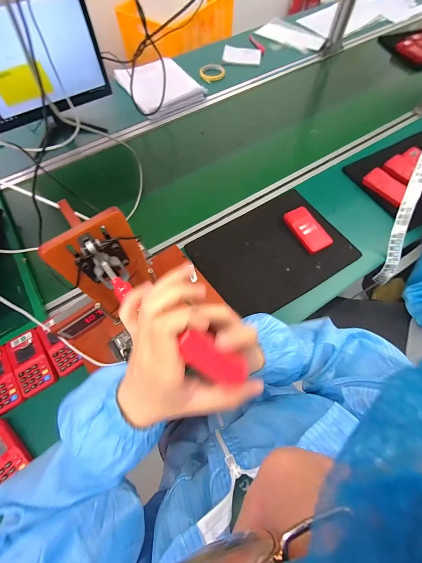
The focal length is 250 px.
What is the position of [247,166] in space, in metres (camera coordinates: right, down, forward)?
(0.158, -0.496, 1.067)

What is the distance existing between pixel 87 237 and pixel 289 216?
0.503 meters

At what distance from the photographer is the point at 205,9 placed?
140.5 cm

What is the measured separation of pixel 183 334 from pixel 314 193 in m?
0.666

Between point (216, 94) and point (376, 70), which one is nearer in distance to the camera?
point (216, 94)

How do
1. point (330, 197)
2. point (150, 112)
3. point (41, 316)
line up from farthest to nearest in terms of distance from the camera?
point (150, 112), point (330, 197), point (41, 316)

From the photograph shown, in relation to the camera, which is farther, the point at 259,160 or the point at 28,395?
the point at 259,160

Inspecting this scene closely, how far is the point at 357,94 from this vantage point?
1.017 m

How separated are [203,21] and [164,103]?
3.681 feet

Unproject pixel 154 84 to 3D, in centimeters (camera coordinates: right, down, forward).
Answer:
(-19.1, -67.2, 84.0)

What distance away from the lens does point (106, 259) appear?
0.906 ft

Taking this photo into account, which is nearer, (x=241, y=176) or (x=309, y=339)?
(x=309, y=339)

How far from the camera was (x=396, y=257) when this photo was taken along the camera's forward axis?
585 mm

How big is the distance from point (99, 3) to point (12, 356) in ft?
6.071

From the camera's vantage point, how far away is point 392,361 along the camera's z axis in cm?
31.1

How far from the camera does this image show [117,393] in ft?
0.737

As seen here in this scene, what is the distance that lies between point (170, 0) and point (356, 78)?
3.762ft

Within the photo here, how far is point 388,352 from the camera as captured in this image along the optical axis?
1.136ft

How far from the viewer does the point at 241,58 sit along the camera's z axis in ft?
3.037

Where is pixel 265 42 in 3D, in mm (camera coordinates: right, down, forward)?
(224, -986, 1020)

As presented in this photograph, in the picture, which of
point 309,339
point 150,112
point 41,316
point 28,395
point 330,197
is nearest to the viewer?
point 309,339

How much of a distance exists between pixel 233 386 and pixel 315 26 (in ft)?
4.992

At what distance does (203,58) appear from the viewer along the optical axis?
3.438 feet
